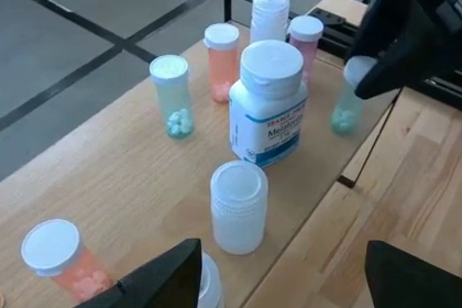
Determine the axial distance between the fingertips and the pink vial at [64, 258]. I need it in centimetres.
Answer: 5.0 cm more.
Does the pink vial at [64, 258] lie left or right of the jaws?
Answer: I'm going with left.
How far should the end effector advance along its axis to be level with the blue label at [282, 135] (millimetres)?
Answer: About 159 mm along the axis.
